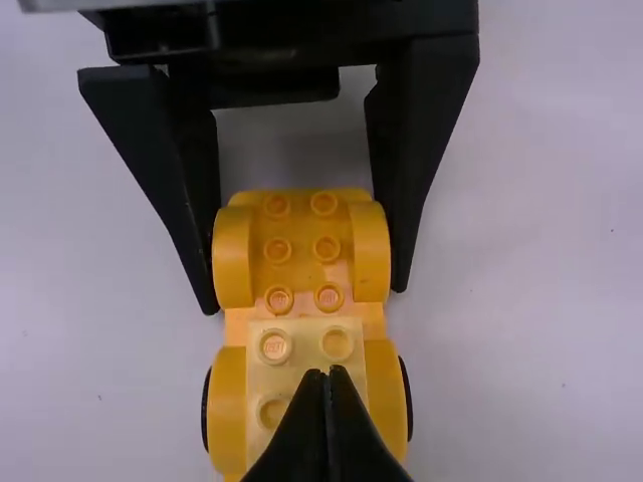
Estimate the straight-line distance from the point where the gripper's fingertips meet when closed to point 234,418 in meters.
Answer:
0.025

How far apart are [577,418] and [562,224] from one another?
71mm

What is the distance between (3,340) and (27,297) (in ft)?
0.054

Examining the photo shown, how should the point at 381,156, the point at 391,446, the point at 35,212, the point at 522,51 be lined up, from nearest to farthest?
the point at 391,446, the point at 381,156, the point at 35,212, the point at 522,51

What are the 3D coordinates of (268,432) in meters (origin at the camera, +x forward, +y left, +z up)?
(0.098, 0.013, -0.046)

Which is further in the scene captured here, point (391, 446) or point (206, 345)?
point (206, 345)

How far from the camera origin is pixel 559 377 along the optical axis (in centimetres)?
13.7

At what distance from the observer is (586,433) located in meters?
0.132

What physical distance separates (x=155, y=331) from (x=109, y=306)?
0.021 metres

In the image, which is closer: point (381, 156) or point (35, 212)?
point (381, 156)

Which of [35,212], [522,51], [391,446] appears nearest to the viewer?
[391,446]

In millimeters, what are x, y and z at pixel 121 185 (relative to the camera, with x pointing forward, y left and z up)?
(159, 82, 25)

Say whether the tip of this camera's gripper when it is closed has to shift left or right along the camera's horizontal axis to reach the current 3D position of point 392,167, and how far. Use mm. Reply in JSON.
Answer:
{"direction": "right", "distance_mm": 21}

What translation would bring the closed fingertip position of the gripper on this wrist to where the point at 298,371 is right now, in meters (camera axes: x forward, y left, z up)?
(0.010, 0.007, 0.002)

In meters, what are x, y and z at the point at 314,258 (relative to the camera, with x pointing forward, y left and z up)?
(0.118, 0.002, -0.004)

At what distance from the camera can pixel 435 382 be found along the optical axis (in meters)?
0.137

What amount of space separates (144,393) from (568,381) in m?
0.148

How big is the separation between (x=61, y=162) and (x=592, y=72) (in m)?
0.234

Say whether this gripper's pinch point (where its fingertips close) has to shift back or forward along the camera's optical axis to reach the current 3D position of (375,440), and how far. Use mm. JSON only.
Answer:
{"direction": "back", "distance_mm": 34}

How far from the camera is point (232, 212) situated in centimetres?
11.9

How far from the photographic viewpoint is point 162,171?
0.350 feet

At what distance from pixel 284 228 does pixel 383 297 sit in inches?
1.43

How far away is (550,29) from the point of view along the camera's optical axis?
7.15 inches

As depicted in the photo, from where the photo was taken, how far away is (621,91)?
0.563ft

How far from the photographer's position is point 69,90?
0.567ft

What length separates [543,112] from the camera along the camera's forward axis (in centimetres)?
16.9

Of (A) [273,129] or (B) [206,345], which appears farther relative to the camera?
(A) [273,129]
